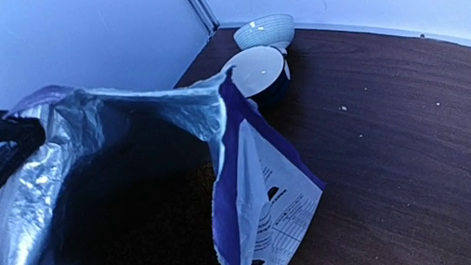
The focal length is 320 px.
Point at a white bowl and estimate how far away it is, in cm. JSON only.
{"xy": [272, 29], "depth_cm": 48.2}
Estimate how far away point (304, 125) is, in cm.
44.4
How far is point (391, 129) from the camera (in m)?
0.373
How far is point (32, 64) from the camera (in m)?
0.473
